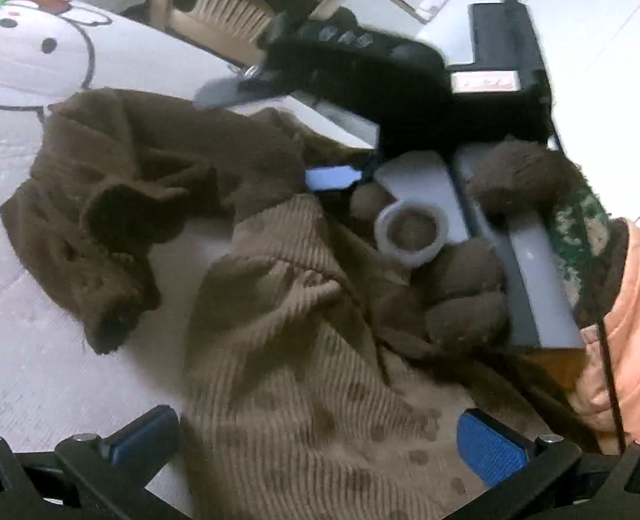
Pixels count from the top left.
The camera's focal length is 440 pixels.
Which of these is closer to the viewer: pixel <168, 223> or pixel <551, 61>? Pixel <168, 223>
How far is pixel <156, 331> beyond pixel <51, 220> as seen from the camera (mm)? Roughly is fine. ~26 mm
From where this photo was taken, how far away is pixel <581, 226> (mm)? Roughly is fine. ~199 mm
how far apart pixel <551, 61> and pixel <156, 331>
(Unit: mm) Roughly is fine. ~1140 mm
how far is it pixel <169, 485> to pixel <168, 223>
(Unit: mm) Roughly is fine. ~130 mm
